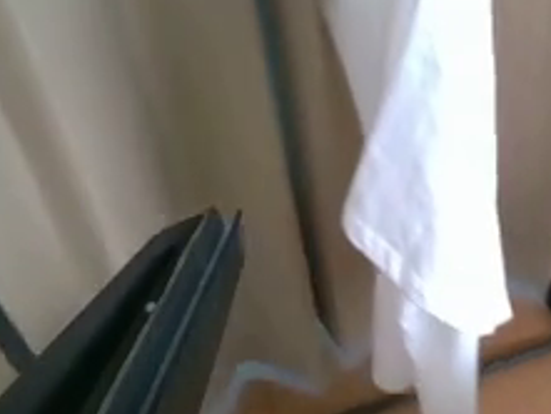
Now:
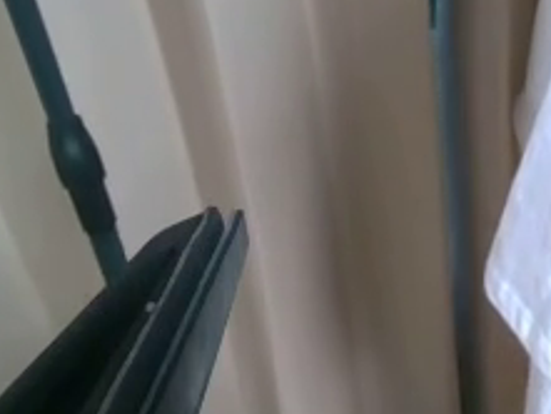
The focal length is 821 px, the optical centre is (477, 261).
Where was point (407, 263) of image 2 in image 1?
[238, 150]
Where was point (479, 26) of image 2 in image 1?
out of view
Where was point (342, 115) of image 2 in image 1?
[147, 7]
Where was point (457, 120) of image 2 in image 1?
[273, 6]
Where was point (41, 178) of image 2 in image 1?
out of view
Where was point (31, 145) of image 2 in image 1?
out of view
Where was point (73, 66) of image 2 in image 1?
out of view
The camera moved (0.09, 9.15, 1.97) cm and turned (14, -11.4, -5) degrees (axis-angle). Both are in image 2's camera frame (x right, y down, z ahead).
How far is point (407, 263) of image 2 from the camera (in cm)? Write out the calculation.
In image 1: (238, 150)
Lens distortion: small
With the camera's turn undone = (238, 150) rotated by (-14, 11.4, 5) degrees = (410, 340)
Shift in y = 340 - 263 = 77 px
Pixels from centre = 340 - 261 = 79 px
Depth = (focal length * move down - pixels from centre * move ahead) / shift = (821 * 9.15 - 79 * 1.97) / 77 = (7512.15 - 155.63) / 77 = 7356.52 / 77 = 95.5 cm
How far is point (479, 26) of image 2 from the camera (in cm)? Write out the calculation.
In image 1: out of view, so can't triangulate
Estimated depth: about 79.1 cm
